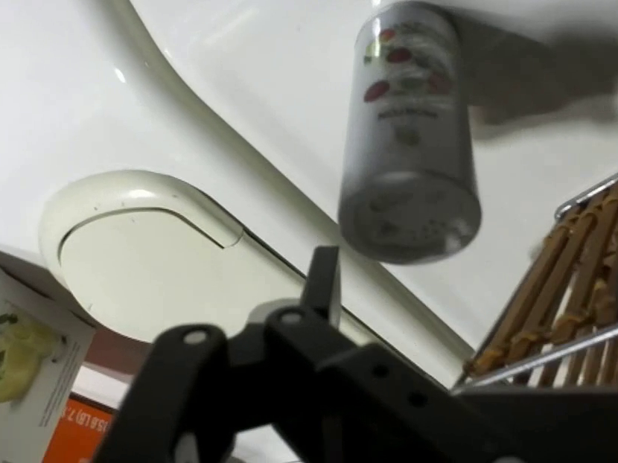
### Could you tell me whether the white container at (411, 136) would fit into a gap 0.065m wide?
yep

